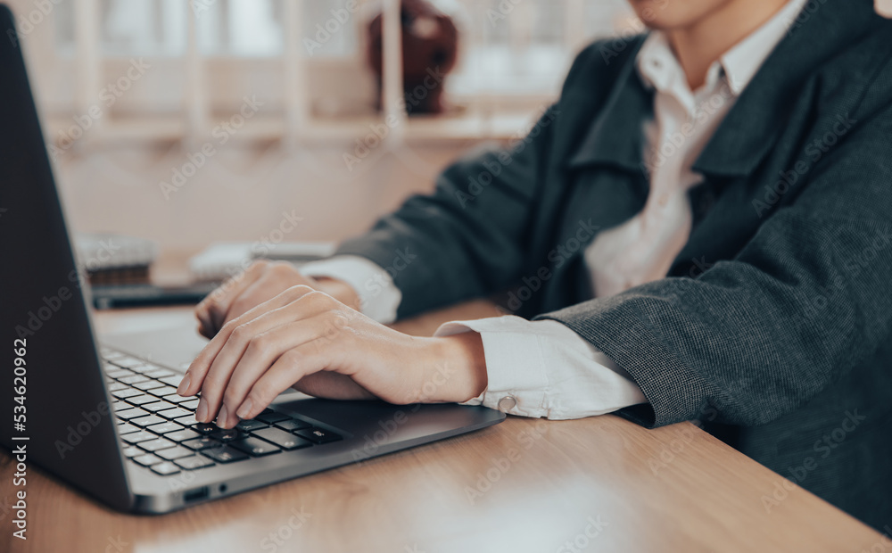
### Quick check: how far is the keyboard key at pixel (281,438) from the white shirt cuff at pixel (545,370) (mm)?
158 mm

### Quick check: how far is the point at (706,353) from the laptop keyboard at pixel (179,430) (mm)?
290 mm

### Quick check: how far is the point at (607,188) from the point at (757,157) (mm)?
175 mm

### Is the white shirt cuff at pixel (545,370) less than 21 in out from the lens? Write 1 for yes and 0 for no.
0

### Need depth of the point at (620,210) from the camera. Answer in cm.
101.6 cm

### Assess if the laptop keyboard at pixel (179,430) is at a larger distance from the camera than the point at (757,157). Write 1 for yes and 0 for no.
0

